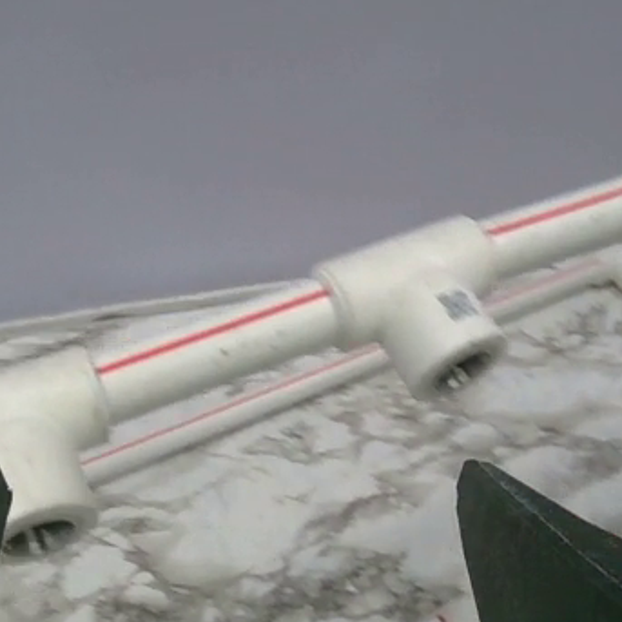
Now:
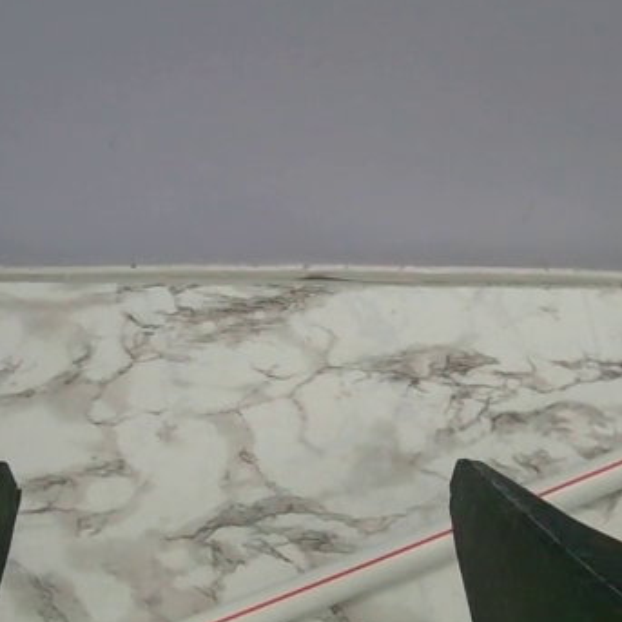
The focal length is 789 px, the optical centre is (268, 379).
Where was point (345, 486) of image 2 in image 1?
[151, 478]
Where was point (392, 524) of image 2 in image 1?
[193, 501]
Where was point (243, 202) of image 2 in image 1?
[32, 264]
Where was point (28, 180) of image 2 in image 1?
out of view
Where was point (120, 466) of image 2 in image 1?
out of view
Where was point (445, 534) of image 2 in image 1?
[235, 499]
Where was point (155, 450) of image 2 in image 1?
out of view
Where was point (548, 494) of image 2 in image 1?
[310, 453]
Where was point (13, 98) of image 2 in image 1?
out of view
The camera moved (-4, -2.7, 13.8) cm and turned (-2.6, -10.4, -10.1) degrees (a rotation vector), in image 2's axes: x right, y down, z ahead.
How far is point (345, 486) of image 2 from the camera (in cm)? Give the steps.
Match in image 1: (151, 478)
Lens distortion: small
Without the rotation = (151, 478) rotated by (2.6, 10.4, 10.1) degrees = (282, 432)
Shift in x = 282 - 345 = -63 px
Pixels from centre = 282 - 268 = 14 px
Depth = (focal length × move right - pixels from centre × move ahead) / shift = (789 × (-4) - 14 × 13.8) / (-63) = (-3156 - 193.2) / (-63) = -3349.2 / (-63) = 53.2 cm
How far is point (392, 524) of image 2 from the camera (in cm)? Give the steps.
Match in image 1: (193, 501)
Lens distortion: small
Without the rotation = (193, 501) rotated by (2.6, 10.4, 10.1) degrees = (319, 462)
Shift in x = 319 - 392 = -73 px
Pixels from centre = 319 - 268 = 51 px
Depth = (focal length × move right - pixels from centre × move ahead) / shift = (789 × (-4) - 51 × 13.8) / (-73) = (-3156 - 703.8) / (-73) = -3859.8 / (-73) = 52.9 cm
